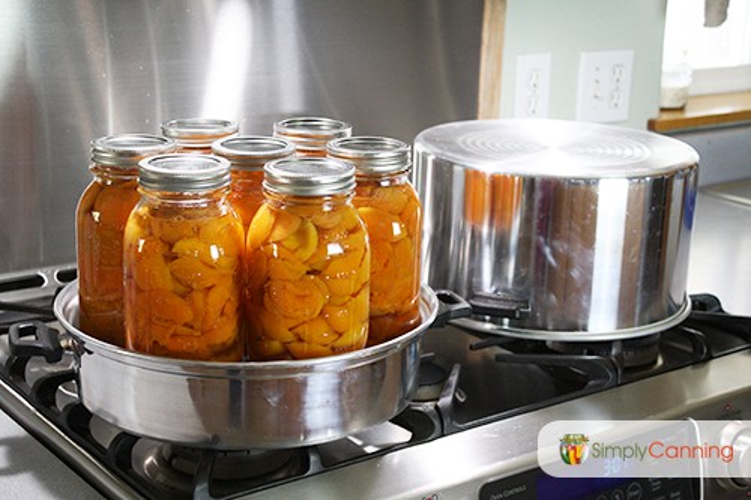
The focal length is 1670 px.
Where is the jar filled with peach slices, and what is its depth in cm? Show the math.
Position in the image: (108, 228)
Opposite edges: (93, 337), (123, 134)
Apparent span = sqrt((123 - 93)**2 + (337 - 134)**2) = 205 px
Actual span ~ 17.5 cm
Distance from the camera = focal length * actual span / apparent span = 1670 * 17.5 / 205 = 142.6 cm
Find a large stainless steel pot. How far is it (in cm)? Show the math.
Position in the image: (245, 389)
Opposite edges: (15, 335), (416, 385)
Apparent span = sqrt((416 - 15)**2 + (385 - 335)**2) = 404 px
Actual span ~ 33.1 cm
Distance from the camera = focal length * actual span / apparent span = 1670 * 33.1 / 404 = 136.8 cm
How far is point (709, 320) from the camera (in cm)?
176.8
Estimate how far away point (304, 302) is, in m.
1.359
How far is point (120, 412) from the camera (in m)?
1.378
